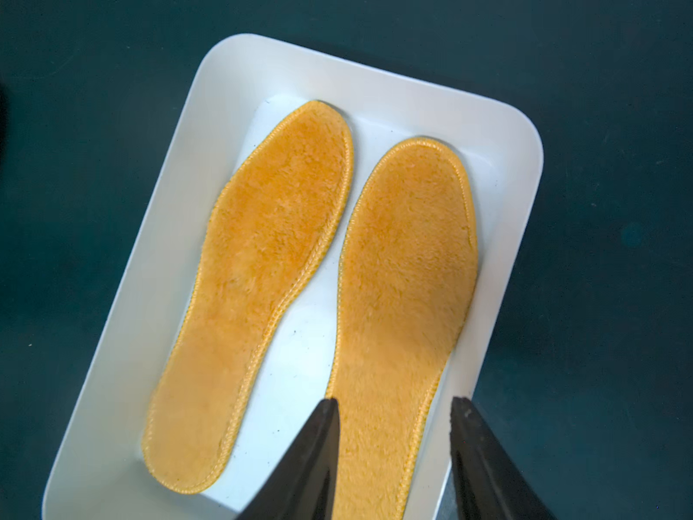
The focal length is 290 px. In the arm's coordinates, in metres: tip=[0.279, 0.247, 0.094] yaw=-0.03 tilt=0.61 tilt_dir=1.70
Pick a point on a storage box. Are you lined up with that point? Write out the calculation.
Storage box: at (411, 86)
Where the gripper would land if it went straight down: (398, 367)
Gap right in the picture ≈ 0.010 m
Gap up in the picture ≈ 0.141 m
Picture right, in the arm's axes = (cos(yaw), sin(yaw)) = (cos(-0.03), sin(-0.03)) = (1.000, -0.030)
Picture up, in the arm's axes = (-sin(yaw), cos(yaw)) = (0.030, 1.000)
Move = gap right * picture right + gap up * picture up = 0.010 * (1.000, -0.030) + 0.141 * (0.030, 1.000) = (0.014, 0.141) m
Goal = tip + move = (0.279, 0.247) + (0.014, 0.141) = (0.293, 0.388) m
Length of the move = sqrt(0.014^2 + 0.141^2) = 0.142 m
Lined up (within 0.02 m)? 0.142 >= 0.02, so no
